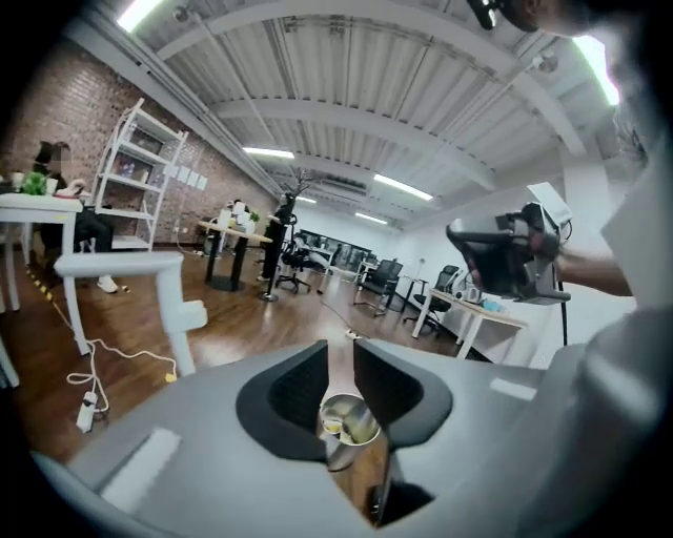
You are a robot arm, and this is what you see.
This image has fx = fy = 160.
Which is the closer of the two, the spot at pixel x=465, y=302 or the spot at pixel x=343, y=171? Reply in plain English. -> The spot at pixel x=465, y=302 is closer.
What's the distance from my viewpoint to the spot at pixel x=392, y=283 in feet? Reply in plain English. -> 8.8 ft.
Which is nearest the camera out of the spot at pixel x=320, y=124 and the spot at pixel x=446, y=182? Reply in plain English. -> The spot at pixel x=320, y=124 is closer to the camera.
